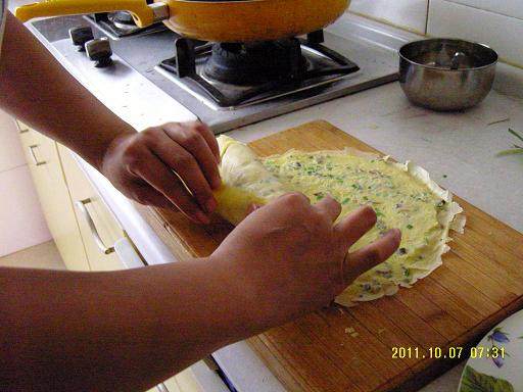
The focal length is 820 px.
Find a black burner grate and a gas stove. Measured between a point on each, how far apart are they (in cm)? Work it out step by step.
Black burner grate: at (257, 88), depth ~ 105.3 cm
Gas stove: at (234, 65), depth ~ 108.8 cm
Gap in the image plane ~ 4.7 cm
Depth gap = 108.8 - 105.3 = 3.5 cm
Total distance = sqrt(gap in the image plane**2 + depth gap**2) = sqrt(4.7**2 + 3.5**2) = 5.9 cm
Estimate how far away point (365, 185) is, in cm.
89.7
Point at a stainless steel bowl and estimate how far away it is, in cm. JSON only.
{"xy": [446, 72], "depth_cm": 97.8}
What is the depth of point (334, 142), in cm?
96.6
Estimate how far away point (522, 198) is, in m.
0.870
